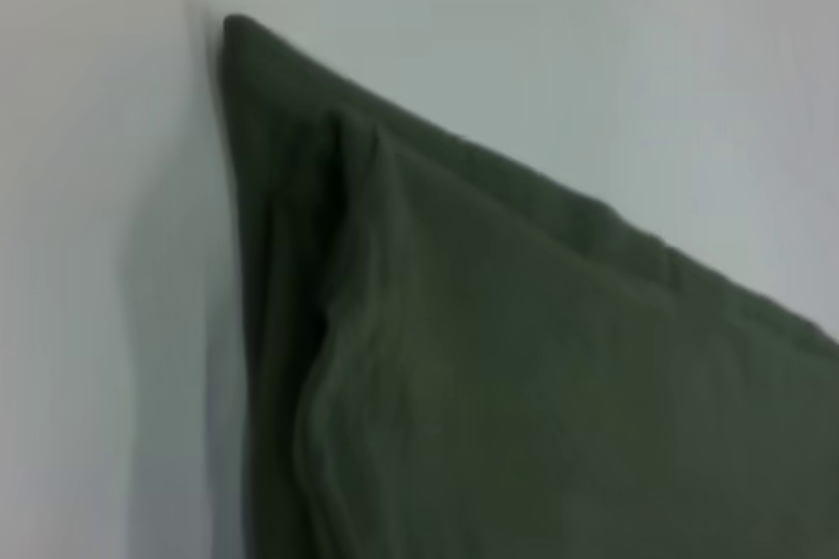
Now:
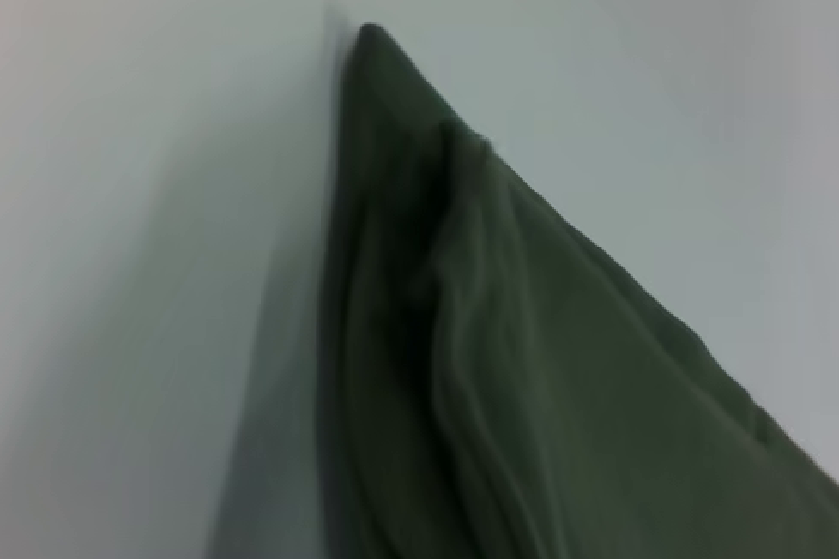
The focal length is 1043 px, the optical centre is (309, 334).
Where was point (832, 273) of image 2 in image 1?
[688, 69]
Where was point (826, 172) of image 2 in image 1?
out of view
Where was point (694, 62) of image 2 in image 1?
out of view
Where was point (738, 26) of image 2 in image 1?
out of view
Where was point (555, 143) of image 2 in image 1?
out of view
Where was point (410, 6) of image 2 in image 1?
out of view
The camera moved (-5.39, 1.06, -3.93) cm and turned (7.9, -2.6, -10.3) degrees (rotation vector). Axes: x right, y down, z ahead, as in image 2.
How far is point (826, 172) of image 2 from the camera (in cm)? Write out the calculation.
Same point in image 1: out of view, so can't triangulate
Depth ≈ 61.7 cm
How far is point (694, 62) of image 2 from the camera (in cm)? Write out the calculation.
Same point in image 1: out of view, so can't triangulate
Depth ≈ 49.1 cm
